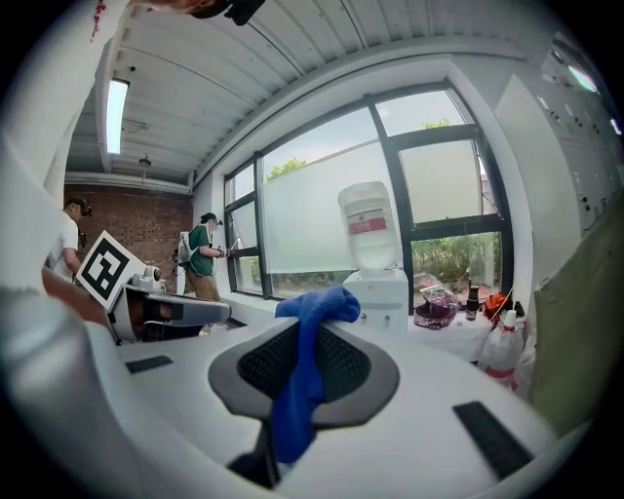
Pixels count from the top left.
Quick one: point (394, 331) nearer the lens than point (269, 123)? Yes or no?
yes
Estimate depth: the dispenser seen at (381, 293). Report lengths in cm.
61 centimeters
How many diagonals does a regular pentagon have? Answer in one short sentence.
A regular pentagon has five diagonals.
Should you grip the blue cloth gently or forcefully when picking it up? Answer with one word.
Gently
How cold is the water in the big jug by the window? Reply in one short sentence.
I can't tell the water's temperature from a photo.
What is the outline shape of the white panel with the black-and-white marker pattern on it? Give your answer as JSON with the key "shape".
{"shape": "square"}
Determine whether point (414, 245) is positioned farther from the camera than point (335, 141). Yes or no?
no
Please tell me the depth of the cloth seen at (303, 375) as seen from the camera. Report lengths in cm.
9 centimeters
